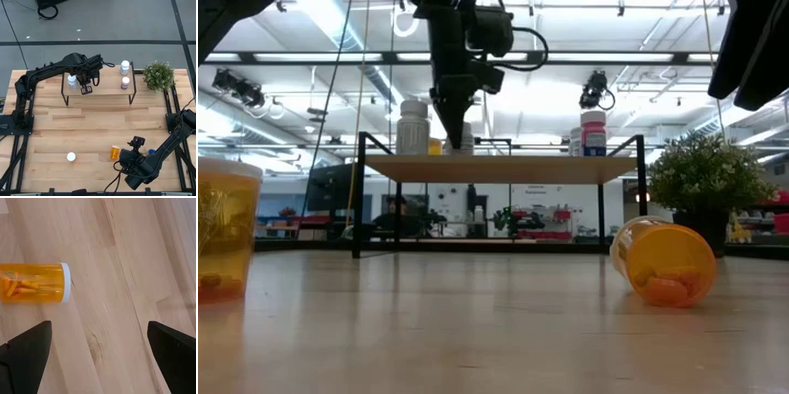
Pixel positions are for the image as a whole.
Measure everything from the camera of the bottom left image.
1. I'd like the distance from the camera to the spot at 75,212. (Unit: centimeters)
Close to 24 cm.
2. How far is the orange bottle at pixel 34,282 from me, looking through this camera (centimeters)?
Approximately 18 cm.
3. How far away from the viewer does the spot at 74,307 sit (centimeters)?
Around 22 cm.
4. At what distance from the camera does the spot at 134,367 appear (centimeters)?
The depth is 26 cm.
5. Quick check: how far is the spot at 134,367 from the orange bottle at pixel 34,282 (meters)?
I'd say 0.18 m.
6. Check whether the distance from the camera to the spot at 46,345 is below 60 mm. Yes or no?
No
